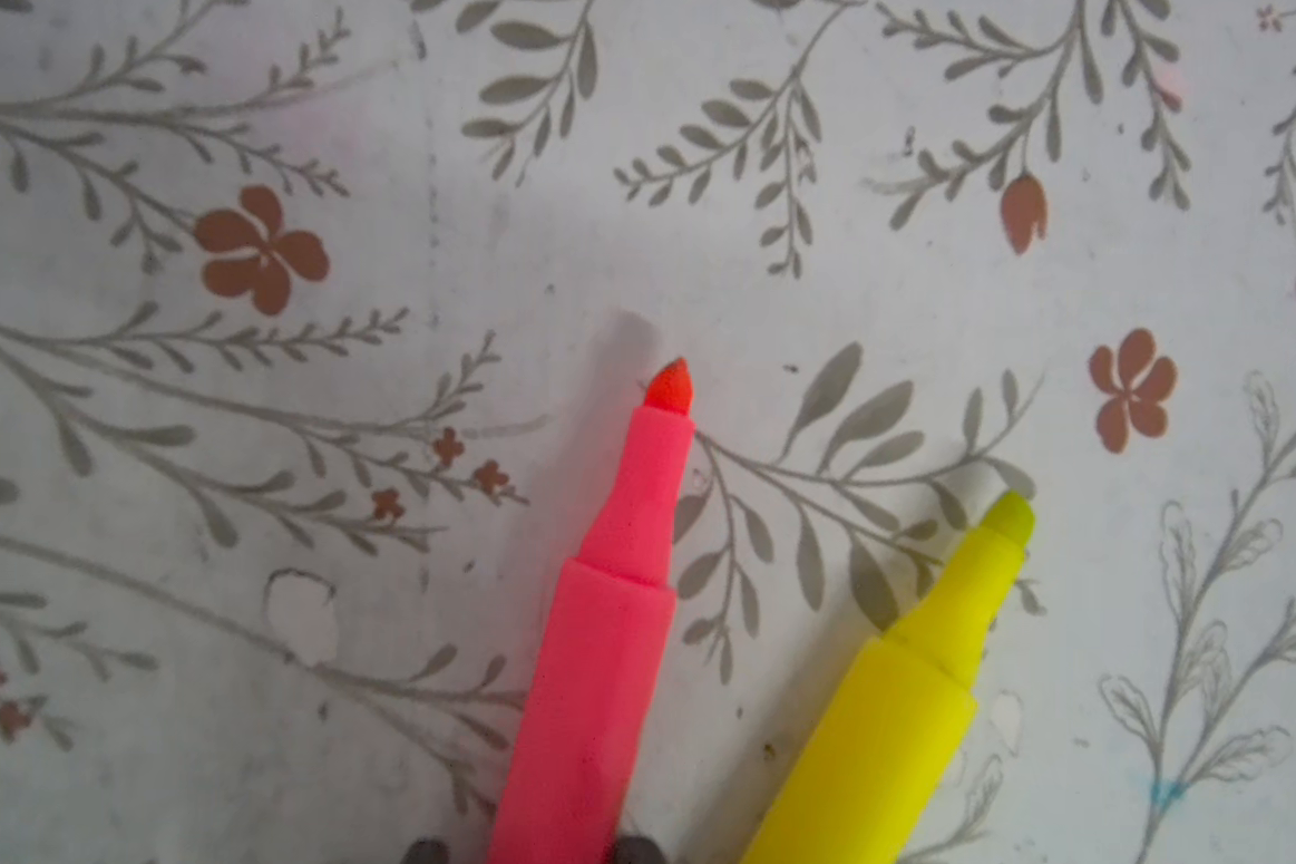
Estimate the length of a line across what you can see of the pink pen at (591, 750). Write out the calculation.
Actual size ≈ 1.4 cm
Edges: (518, 732), (635, 762)
Apparent size = sqrt((635 - 518)^2 + (762 - 732)^2) = 121 px
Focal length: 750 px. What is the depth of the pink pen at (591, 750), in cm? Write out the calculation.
Depth = focal length * actual size / apparent size = 750 * 1.4 / 121 = 8.7 cm
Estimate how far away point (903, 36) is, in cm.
10.6
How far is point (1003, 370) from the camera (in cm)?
11.0
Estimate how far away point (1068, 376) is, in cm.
11.2
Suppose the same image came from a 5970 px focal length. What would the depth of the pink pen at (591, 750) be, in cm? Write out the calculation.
Depth = focal length * actual size / apparent size = 5970 * 1.4 / 121 = 69.1 cm
